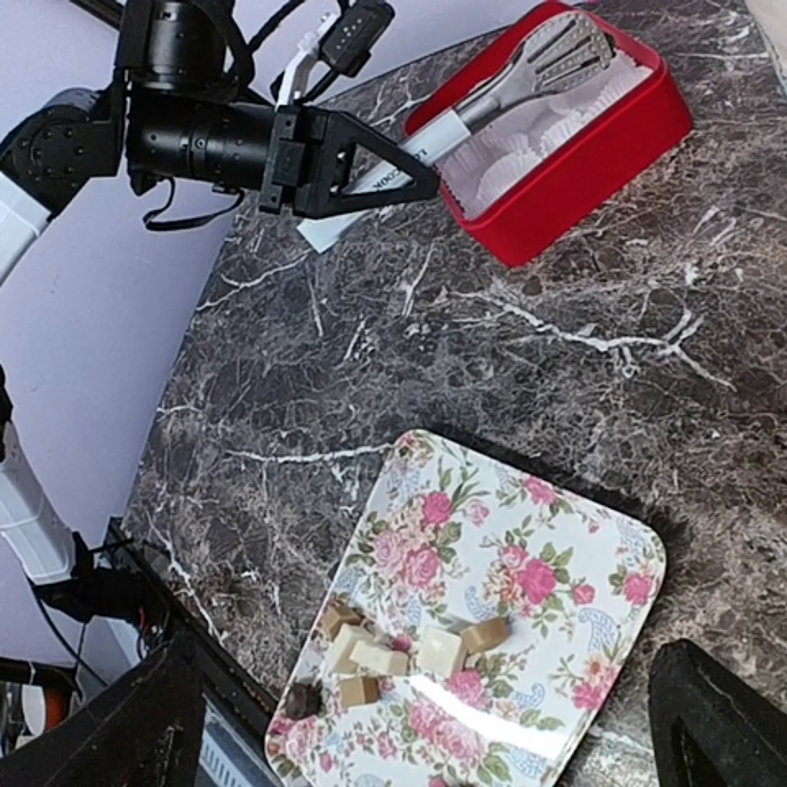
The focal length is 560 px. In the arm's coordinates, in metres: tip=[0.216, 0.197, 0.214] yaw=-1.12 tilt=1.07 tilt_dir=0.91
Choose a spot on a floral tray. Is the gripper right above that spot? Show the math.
Floral tray: at (471, 540)
Spot straight below the gripper: (690, 644)
Gap right in the picture ~ -0.129 m
Gap up in the picture ~ 0.076 m
Picture right, in the arm's axes = (cos(yaw), sin(yaw)) = (cos(-1.12), sin(-1.12)) = (0.436, -0.900)
Picture up, in the arm's axes = (-sin(yaw), cos(yaw)) = (0.900, 0.436)
Move = gap right * picture right + gap up * picture up = -0.129 * (0.436, -0.900) + 0.076 * (0.900, 0.436) = (0.012, 0.149) m
New position = tip + move = (0.216, 0.197) + (0.012, 0.149) = (0.228, 0.346) m
Length of the move = sqrt(0.012**2 + 0.149**2) = 0.149 m
Lined up (within 0.02 m)? 0.149 >= 0.02, so no
